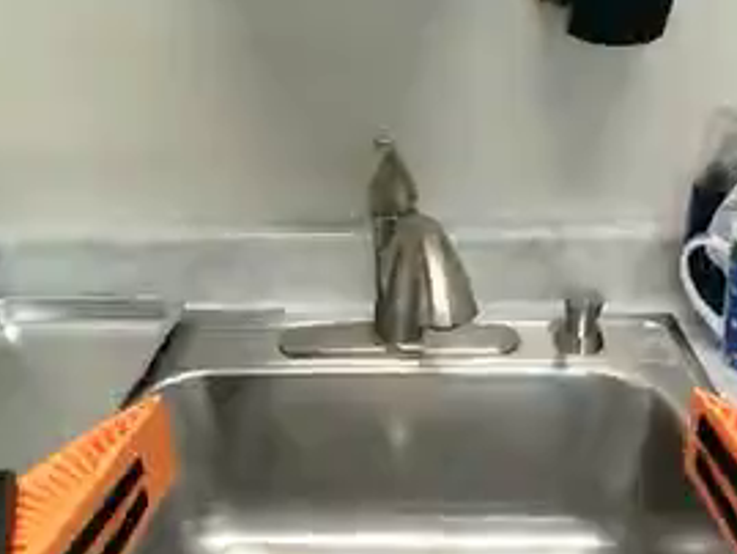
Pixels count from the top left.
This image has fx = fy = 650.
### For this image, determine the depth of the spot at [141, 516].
Its depth is about 17.1 cm.

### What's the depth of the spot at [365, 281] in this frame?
78.0 cm.

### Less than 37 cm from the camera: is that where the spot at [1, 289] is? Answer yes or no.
no

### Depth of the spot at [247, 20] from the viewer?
Maybe 67.6 cm.

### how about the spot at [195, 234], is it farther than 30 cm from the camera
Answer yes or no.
yes

